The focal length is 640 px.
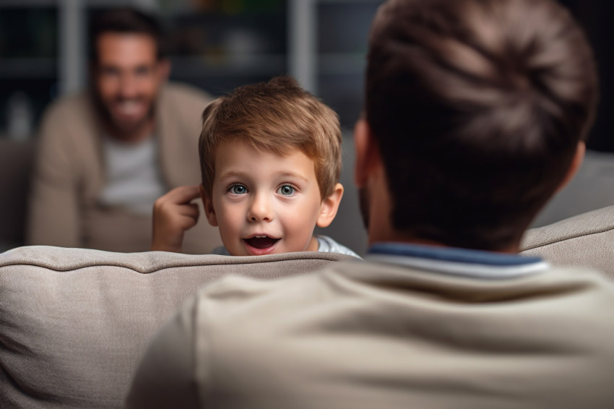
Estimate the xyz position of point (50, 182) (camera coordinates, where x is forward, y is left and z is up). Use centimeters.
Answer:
(246, 99, 8)

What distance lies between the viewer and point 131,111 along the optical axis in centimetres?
252

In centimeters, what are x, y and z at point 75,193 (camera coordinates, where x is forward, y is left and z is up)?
(251, 91, 4)

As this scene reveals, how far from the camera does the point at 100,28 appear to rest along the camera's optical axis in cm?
258

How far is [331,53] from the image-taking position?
4.27 m

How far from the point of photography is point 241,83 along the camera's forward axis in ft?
14.6

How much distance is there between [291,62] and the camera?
4.14m

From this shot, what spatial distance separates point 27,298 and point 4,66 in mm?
4111

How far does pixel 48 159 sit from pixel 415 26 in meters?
2.25

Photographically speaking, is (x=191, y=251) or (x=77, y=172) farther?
(x=77, y=172)

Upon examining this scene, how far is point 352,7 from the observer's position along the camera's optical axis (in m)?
4.20

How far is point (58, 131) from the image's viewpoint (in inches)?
97.7

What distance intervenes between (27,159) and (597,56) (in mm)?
2549

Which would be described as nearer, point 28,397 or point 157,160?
point 28,397

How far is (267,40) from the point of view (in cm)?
432

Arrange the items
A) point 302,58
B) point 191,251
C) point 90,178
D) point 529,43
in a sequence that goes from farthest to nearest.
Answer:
point 302,58, point 90,178, point 191,251, point 529,43

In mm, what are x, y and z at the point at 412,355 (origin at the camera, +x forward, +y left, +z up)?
(504, -83, -118)

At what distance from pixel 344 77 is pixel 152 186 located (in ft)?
6.91

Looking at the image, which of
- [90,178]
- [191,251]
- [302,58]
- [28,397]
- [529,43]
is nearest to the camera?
[529,43]

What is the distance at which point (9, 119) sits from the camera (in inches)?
173

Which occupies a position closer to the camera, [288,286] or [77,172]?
[288,286]

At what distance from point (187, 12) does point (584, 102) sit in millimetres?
4111

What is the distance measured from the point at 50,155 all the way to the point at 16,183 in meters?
0.28
